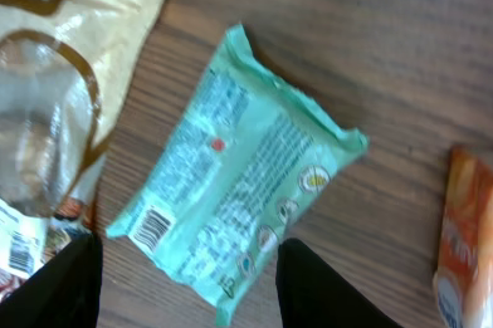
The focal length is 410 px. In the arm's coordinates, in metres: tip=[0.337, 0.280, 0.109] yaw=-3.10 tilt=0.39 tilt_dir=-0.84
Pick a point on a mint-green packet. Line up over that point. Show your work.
Mint-green packet: at (259, 148)
Spot straight below the gripper: (244, 162)
Offset right in the picture ≈ 0.006 m
Offset up in the picture ≈ 0.007 m
Picture right, in the arm's axes = (cos(yaw), sin(yaw)) = (cos(-3.10), sin(-3.10)) = (-0.999, -0.042)
Picture up, in the arm's axes = (-sin(yaw), cos(yaw)) = (0.042, -0.999)
Move = offset right · picture right + offset up · picture up = 0.006 · (-0.999, -0.042) + 0.007 · (0.042, -0.999) = (-0.006, -0.007) m
Goal = tip + move = (0.337, 0.280) + (-0.006, -0.007) = (0.331, 0.273) m
Distance to move = √((-0.006)² + (-0.007)²) = 0.009 m
Lined up before moving (within 0.02 m)? 0.009 < 0.02, so yes
